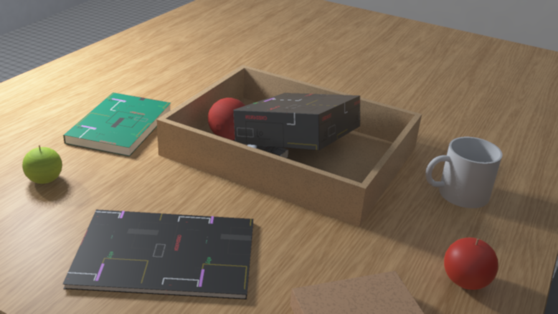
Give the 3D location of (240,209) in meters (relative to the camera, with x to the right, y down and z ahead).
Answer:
(-0.064, 0.087, 1.027)

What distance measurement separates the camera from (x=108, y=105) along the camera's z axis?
1.268 meters

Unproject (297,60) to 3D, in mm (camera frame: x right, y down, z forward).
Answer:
(48, -243, 1577)

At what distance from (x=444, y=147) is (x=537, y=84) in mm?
456

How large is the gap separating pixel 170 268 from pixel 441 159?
19.12 inches

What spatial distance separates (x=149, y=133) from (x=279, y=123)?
30.1 centimetres

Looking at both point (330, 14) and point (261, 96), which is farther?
point (330, 14)

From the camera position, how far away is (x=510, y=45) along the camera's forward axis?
69.41 inches

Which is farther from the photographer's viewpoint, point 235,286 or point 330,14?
point 330,14

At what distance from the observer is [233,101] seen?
1177 millimetres

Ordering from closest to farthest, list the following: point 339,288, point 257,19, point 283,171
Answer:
point 339,288
point 283,171
point 257,19

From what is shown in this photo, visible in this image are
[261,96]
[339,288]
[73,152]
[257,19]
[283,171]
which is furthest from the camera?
[257,19]

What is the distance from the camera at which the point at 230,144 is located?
1059 mm

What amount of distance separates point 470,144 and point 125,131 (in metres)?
0.635

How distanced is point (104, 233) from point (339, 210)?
367 millimetres

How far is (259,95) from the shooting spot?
1348 mm

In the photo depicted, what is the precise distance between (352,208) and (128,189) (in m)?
0.378

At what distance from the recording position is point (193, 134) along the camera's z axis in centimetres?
108.9

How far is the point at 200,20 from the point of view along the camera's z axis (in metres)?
1.787

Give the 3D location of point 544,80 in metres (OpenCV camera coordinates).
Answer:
(0.665, -0.191, 1.564)

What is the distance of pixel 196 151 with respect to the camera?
1.105 m

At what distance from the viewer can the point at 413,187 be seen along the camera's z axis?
3.654 feet
